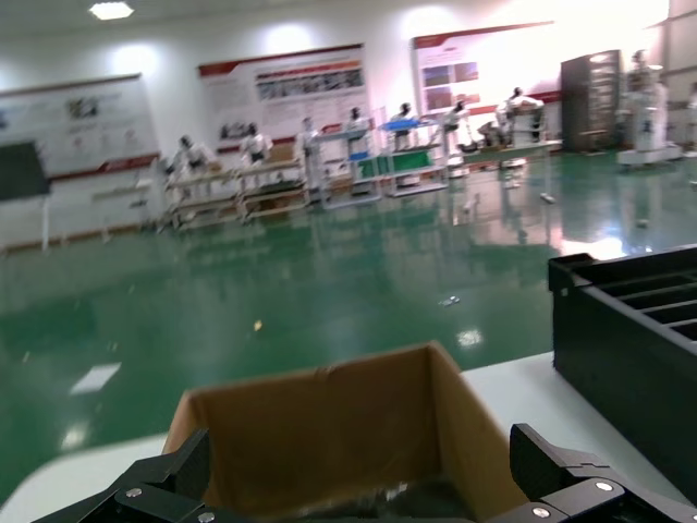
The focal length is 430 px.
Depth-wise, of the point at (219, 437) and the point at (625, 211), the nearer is the point at (219, 437).
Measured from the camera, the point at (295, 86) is 7.34 metres away.
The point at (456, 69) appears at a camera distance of 7.57 metres.
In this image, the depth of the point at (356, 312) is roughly 3.07 metres.
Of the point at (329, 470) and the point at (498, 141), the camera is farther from the point at (498, 141).
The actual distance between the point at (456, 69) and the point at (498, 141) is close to 3.59 metres.
